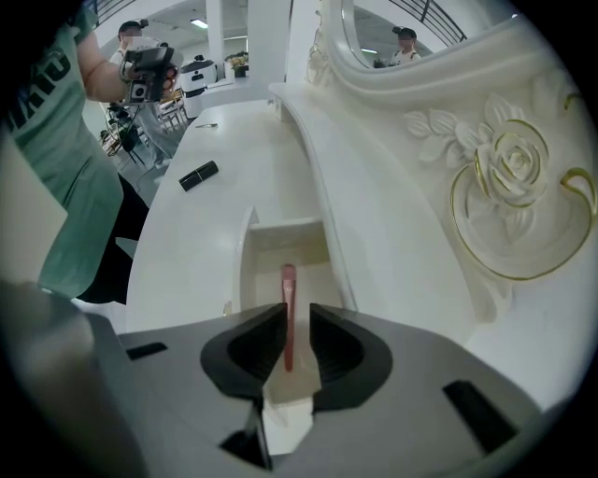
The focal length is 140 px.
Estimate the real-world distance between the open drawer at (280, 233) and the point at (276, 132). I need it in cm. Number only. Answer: 31.2
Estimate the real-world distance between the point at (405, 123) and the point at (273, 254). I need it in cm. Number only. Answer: 23.7
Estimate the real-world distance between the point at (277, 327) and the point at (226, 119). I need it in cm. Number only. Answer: 53.1
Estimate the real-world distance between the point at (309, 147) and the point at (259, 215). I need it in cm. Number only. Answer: 10.9
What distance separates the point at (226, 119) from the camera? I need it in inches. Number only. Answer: 13.0
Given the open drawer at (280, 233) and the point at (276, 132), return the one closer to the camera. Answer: open drawer at (280, 233)
